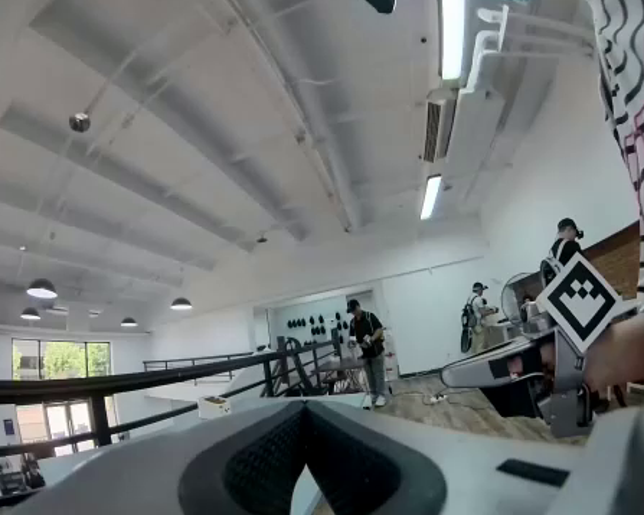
### What's the distance from my viewpoint to pixel 389,182?
about 4.11 m

### From the camera, how far is pixel 311,336?
about 5.63 m

### Tell me whether pixel 175,173 is closer to the camera than pixel 304,248.
yes

